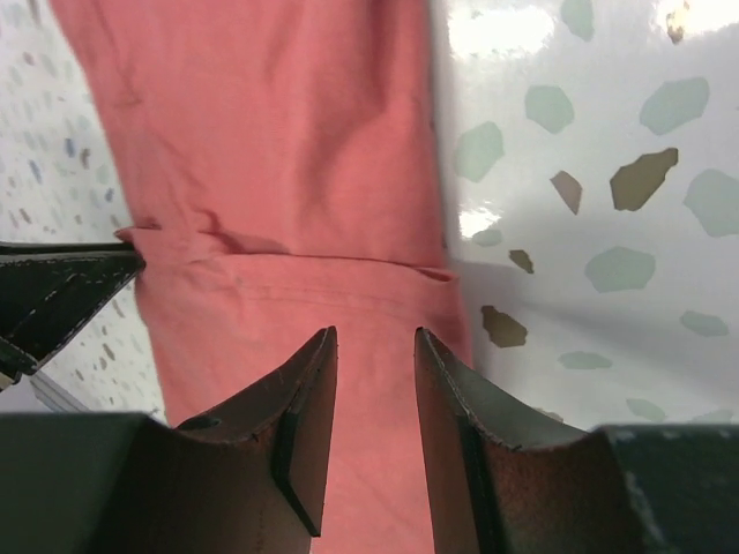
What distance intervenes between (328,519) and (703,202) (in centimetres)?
23.8

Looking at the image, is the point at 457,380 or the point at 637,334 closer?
the point at 457,380

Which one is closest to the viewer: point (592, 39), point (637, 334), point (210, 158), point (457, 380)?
point (457, 380)

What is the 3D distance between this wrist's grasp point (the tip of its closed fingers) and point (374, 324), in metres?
0.033

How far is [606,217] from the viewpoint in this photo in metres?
0.136

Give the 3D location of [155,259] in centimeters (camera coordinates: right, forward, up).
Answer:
(-13.4, 27.1, 1.5)

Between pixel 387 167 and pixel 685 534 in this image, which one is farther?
pixel 387 167

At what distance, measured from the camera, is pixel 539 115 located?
0.137 meters

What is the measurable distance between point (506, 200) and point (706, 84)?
0.060 metres

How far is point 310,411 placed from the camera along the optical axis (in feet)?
0.291

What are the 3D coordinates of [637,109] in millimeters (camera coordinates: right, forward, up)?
(70, 121, 47)

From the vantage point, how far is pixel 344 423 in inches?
8.36

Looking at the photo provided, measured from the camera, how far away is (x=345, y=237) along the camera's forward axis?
0.578 ft

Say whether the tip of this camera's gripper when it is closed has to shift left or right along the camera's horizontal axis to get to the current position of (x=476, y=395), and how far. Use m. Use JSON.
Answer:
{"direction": "right", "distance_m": 0.020}

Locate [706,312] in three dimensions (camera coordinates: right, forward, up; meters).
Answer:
(0.094, 0.129, -0.008)

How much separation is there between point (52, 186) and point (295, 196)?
0.324 meters

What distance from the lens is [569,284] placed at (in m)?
0.149

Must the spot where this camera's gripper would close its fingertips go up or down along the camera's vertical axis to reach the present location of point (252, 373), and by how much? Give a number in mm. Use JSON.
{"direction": "down", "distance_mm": 30}

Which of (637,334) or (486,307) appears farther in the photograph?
(486,307)

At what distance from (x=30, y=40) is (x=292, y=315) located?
11.58 inches

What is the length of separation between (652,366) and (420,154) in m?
0.101

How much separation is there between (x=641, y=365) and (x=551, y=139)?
0.078 m

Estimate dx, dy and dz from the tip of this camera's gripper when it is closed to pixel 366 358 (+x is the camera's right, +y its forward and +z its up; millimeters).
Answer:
(-4, 41, -13)

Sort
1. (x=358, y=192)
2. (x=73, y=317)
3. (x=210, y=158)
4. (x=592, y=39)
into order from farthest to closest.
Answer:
(x=73, y=317)
(x=210, y=158)
(x=358, y=192)
(x=592, y=39)

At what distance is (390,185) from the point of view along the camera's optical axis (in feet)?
0.522

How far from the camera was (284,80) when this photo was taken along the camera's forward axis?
0.553ft

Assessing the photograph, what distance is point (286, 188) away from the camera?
0.175 m
